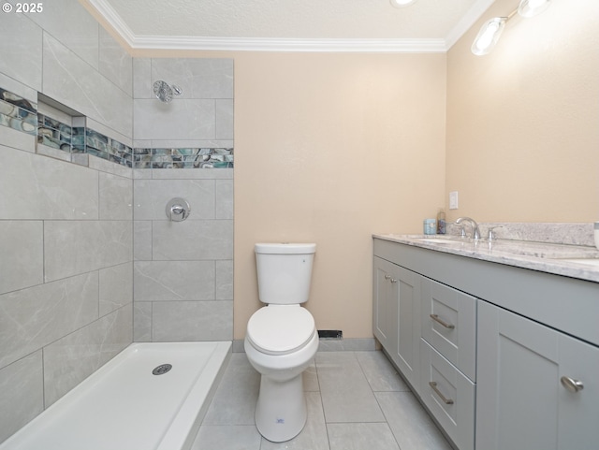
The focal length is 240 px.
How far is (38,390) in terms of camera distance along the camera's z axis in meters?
1.06

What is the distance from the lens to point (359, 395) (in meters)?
1.34

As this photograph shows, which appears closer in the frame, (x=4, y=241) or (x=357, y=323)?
(x=4, y=241)

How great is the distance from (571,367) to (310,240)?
135 centimetres

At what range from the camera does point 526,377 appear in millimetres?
646

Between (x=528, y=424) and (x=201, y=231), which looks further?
(x=201, y=231)

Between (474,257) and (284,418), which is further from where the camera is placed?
(284,418)

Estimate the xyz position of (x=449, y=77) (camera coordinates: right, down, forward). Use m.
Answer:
(1.07, -1.05, 1.73)

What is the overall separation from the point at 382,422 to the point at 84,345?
157 centimetres

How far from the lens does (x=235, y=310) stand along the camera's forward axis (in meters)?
1.76

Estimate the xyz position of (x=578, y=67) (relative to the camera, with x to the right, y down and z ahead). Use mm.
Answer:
(1111, -625, 969)

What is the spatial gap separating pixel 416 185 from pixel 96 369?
2321 mm

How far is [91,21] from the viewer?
1341 mm

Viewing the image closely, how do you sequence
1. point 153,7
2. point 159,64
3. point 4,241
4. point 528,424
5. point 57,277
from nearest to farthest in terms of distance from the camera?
1. point 528,424
2. point 4,241
3. point 57,277
4. point 153,7
5. point 159,64

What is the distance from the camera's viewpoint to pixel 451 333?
0.94m

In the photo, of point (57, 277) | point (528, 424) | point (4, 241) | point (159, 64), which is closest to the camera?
point (528, 424)

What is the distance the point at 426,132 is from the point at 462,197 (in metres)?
0.55

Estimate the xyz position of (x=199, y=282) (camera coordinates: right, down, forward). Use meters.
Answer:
(-0.71, 0.41, 1.73)

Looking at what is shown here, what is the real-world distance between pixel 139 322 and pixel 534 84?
2.65 meters

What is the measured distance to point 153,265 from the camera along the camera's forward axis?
1.71m

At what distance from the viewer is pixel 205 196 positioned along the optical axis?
173 centimetres

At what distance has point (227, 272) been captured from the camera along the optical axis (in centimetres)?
174

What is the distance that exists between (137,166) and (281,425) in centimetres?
179
